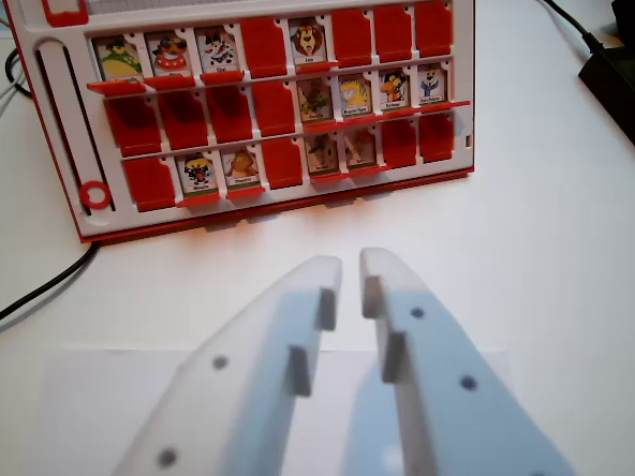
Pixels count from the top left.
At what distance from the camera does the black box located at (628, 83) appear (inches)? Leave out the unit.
13
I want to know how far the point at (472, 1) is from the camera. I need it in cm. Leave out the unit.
27
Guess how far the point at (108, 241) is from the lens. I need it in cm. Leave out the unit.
28
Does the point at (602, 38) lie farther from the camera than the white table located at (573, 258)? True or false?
true
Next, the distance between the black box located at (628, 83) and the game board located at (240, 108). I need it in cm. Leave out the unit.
35
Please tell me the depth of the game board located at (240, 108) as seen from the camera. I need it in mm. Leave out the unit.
258
